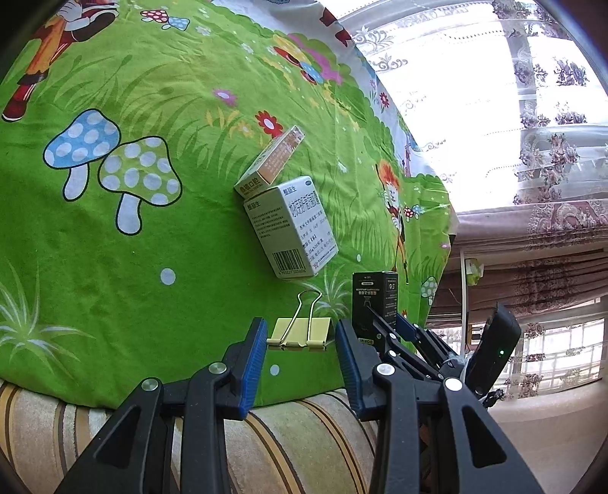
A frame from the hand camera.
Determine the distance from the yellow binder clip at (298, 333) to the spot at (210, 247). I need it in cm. 8.1
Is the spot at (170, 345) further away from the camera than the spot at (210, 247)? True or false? false
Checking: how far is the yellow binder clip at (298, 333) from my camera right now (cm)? 12.2
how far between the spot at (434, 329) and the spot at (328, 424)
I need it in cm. 184.0
